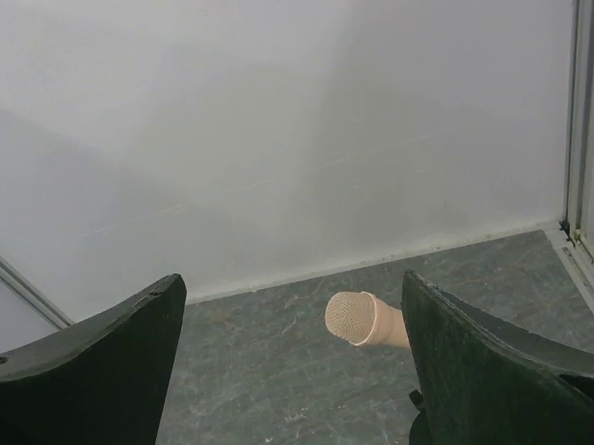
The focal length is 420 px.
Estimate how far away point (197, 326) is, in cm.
90.9
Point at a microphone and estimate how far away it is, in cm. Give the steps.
Location: (364, 322)
Edge pixels: (366, 344), (369, 293)
Size in pixels = sqrt((369 - 366)^2 + (344 - 293)^2) = 51 px
Real size: about 4.6 cm
Depth = focal length * real size / size in pixels = 420 * 4.6 / 51 = 37.9 cm
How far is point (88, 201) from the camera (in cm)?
84.2
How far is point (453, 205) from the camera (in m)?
0.79
